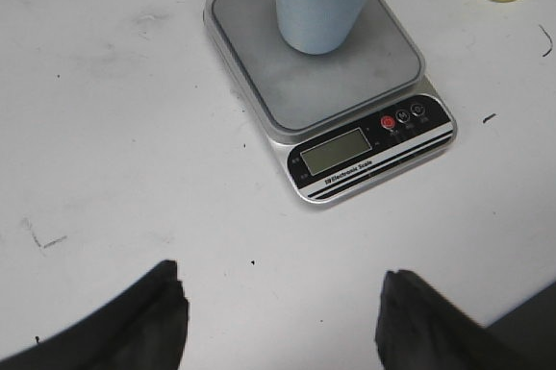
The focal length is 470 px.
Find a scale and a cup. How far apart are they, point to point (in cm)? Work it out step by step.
Scale: at (353, 115), depth: about 37.0 cm
Cup: at (316, 11), depth: about 31.5 cm
Difference across the image: about 6.8 cm
Depth difference = 37.0 - 31.5 = 5.5 cm
Total distance = sqrt(difference across the image^2 + depth difference^2) = sqrt(6.8^2 + 5.5^2) = 8.7 cm
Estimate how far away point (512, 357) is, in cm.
7.9
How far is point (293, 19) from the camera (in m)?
0.335
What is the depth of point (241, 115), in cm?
39.2
